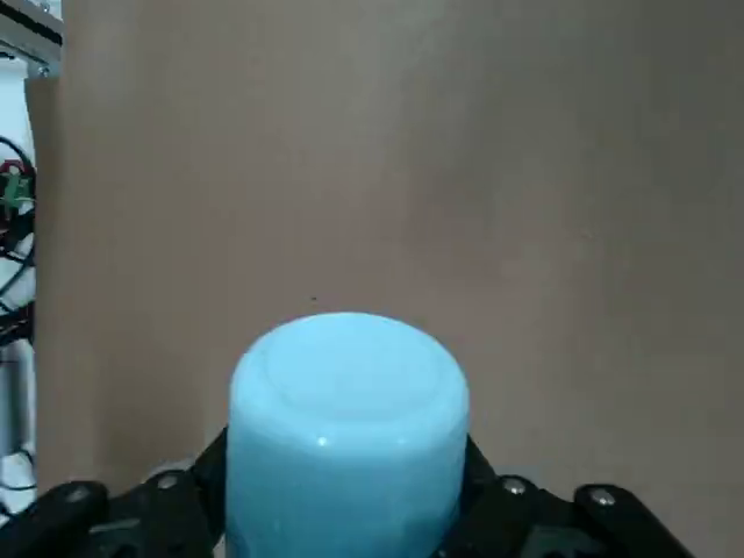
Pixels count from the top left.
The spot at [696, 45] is 0 mm above the work surface.
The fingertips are 232 mm off the work surface.
